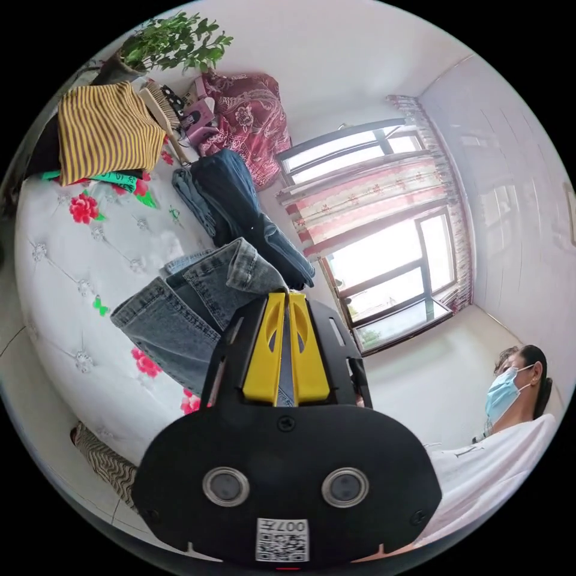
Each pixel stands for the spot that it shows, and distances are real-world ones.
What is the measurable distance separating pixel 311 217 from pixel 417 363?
234.5cm

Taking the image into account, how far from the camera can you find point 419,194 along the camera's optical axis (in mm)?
1510

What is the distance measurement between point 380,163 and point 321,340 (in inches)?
88.14

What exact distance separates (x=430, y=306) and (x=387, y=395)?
1593 millimetres

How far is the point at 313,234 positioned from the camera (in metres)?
1.870

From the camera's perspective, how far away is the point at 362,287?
93.26 inches

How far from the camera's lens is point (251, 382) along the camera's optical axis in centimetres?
6.4

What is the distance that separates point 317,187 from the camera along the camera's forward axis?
5.203ft

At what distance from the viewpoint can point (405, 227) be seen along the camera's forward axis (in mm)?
1869

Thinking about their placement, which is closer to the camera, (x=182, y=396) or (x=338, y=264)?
(x=182, y=396)

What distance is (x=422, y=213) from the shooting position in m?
1.568

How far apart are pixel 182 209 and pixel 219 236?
193 millimetres

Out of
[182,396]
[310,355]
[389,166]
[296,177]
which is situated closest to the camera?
[310,355]

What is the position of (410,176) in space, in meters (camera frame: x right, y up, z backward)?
(1.491, 1.445, -1.448)

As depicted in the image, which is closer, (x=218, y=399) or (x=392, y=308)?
(x=218, y=399)

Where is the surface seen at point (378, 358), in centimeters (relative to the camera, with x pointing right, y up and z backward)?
(133.1, -96.2, -220.3)

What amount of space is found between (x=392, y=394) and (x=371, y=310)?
131.5 cm

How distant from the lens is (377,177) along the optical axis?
1494 millimetres

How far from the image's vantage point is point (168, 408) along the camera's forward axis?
23.5 centimetres

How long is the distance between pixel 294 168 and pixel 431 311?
2.937m

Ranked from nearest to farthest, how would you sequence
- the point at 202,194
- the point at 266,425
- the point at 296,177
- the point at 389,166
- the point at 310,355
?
the point at 266,425 < the point at 310,355 < the point at 202,194 < the point at 389,166 < the point at 296,177

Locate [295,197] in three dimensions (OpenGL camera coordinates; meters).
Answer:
(0.065, 1.045, -1.655)
